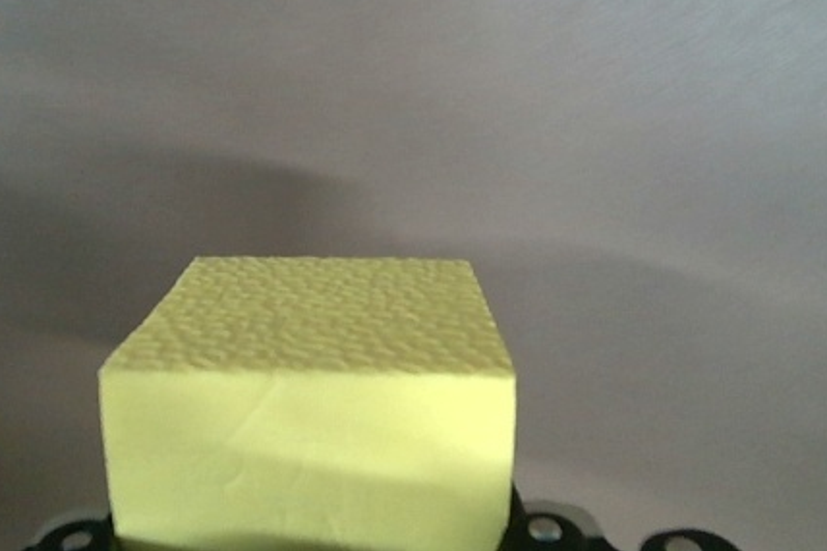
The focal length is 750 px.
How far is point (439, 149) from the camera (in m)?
0.229
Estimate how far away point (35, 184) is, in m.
0.240
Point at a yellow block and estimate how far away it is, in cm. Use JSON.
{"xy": [308, 412], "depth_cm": 10.4}
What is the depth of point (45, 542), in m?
0.112
